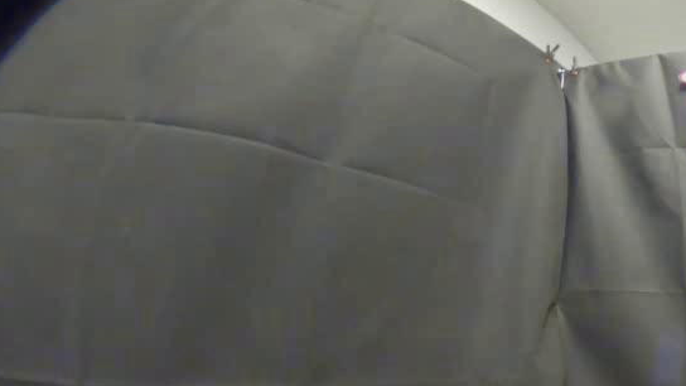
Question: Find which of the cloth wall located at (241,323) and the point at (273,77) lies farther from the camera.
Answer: the point at (273,77)

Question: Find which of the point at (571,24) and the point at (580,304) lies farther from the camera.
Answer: the point at (571,24)

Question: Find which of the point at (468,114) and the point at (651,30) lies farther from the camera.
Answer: the point at (651,30)

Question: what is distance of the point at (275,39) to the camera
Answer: approx. 809 mm

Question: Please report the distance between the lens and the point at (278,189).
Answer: approx. 708 mm

